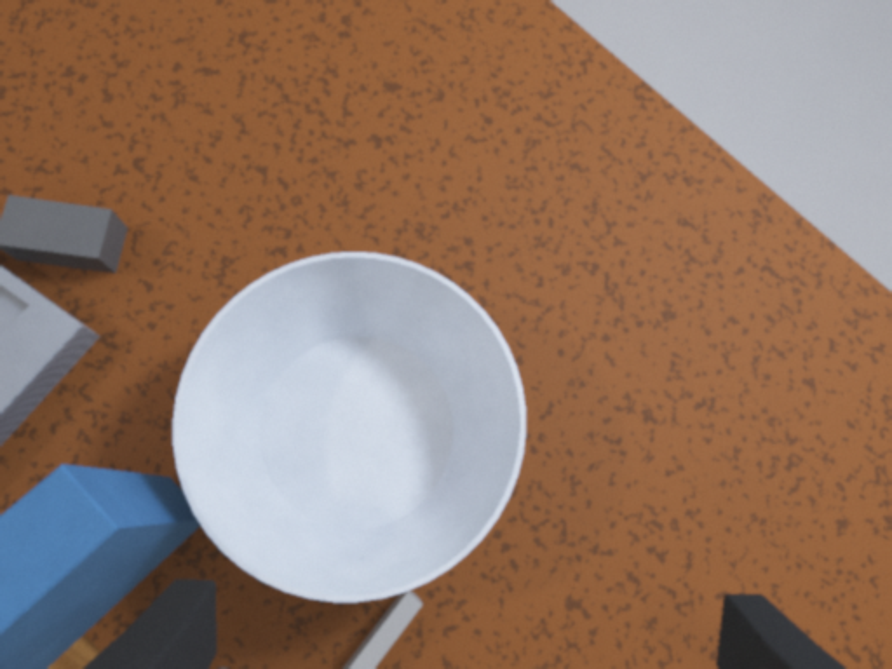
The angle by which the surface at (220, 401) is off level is 67°.
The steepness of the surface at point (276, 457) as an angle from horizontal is 0°.
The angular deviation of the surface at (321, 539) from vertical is 29°.
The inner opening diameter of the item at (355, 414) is 5.2 in.
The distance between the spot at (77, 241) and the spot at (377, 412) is 6.3 in.
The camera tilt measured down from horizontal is 74°.
